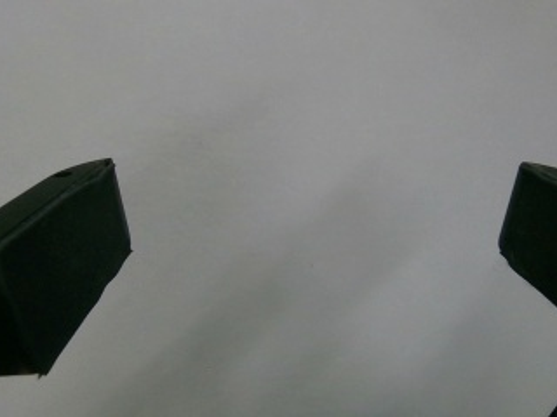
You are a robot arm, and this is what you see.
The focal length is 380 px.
Does the point at (530,66) lie farther from the camera than the point at (462,179)? Reply YES or NO. YES
Compute the depth of the point at (470,204) in camera coordinates. [centimetres] 17.3 cm
Is the camera closer to the point at (556,89) than to the point at (362,219)? Reply YES or NO. NO
Compute the depth of the point at (312,247) in camera coordinates. [centimetres] 16.4 cm
